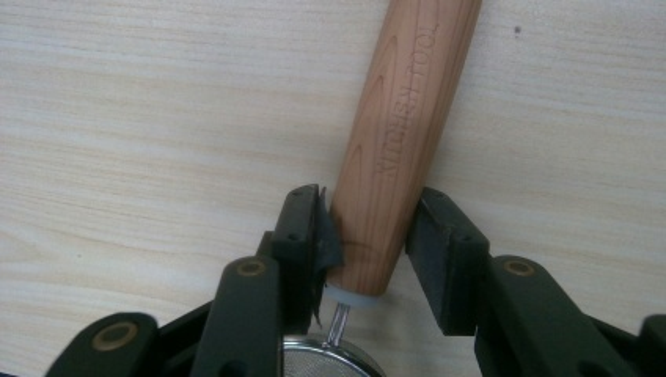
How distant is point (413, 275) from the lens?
121mm

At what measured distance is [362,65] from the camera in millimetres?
106

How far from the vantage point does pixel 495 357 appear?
0.064 m

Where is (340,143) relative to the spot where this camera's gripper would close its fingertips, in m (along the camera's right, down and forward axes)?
(-0.006, -0.021, 0.001)

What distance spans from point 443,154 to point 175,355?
0.300 ft

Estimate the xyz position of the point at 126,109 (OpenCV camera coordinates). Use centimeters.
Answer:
(-7.3, -2.8, 12.1)

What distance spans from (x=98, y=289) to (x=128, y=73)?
0.298ft

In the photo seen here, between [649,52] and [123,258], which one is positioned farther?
[123,258]

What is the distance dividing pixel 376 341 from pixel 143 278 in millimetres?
96

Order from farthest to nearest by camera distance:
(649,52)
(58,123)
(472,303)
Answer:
(58,123) > (649,52) > (472,303)

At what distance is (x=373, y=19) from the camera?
0.341ft

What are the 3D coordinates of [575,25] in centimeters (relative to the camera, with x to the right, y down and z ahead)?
(6.9, -4.6, 9.6)

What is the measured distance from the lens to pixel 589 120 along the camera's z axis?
0.102m

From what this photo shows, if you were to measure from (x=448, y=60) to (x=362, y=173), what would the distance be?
0.129 feet

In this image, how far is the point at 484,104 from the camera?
0.105 meters

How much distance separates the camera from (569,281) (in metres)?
0.115

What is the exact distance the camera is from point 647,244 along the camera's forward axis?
0.108 m

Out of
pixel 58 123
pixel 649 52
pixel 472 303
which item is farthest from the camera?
pixel 58 123

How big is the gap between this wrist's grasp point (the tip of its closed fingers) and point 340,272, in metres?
0.026

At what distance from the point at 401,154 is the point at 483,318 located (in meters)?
0.046

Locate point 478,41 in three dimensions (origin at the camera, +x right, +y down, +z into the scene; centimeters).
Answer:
(4.4, -4.4, 10.1)

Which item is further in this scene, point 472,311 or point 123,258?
point 123,258

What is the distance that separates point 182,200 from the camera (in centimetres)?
12.7

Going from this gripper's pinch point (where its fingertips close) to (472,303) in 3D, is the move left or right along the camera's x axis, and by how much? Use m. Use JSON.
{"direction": "right", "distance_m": 0.020}

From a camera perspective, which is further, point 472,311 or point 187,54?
point 187,54

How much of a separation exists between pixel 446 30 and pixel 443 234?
5.6 centimetres

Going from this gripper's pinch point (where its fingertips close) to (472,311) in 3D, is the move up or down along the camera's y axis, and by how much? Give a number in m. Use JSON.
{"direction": "down", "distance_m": 0.020}
